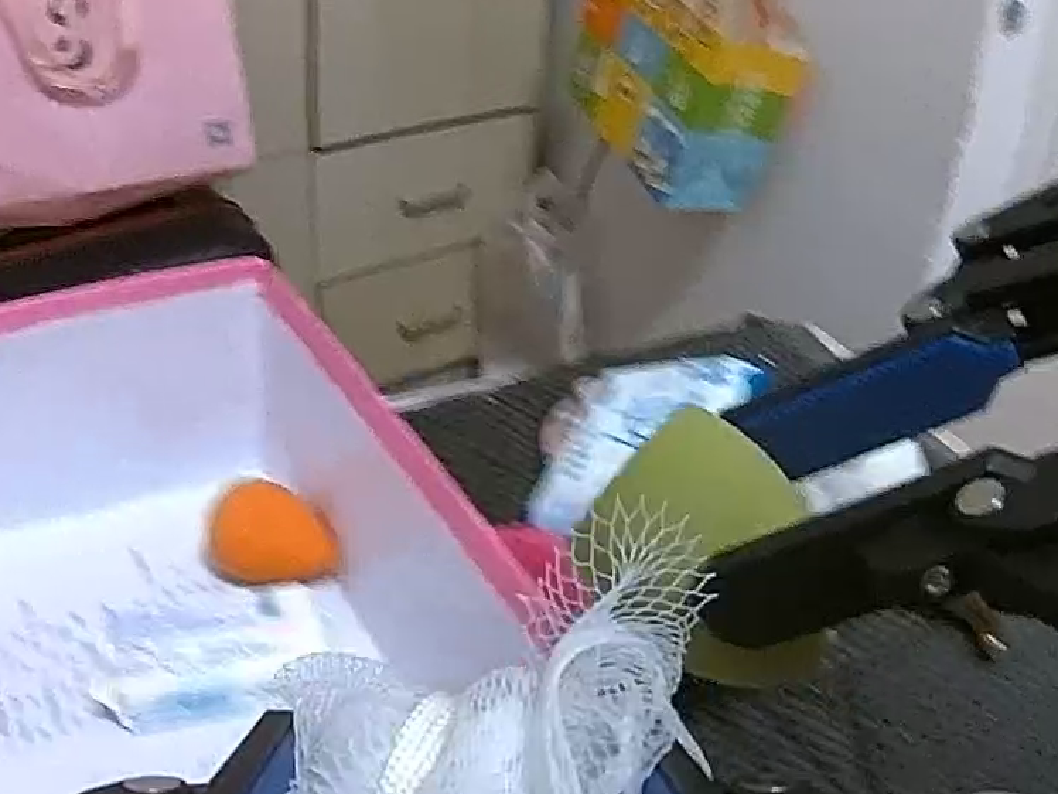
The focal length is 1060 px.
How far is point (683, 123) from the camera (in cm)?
98.7
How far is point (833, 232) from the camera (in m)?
1.004
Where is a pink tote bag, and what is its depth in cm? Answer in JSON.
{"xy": [75, 75], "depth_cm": 89.6}
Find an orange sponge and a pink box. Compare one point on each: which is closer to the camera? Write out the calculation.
Orange sponge: pixel (266, 534), depth ≈ 40.9 cm
Pink box: pixel (379, 422), depth ≈ 34.7 cm
Compare the depths: 34.7 < 40.9
Closer to the camera: pink box
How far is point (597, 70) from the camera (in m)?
1.105
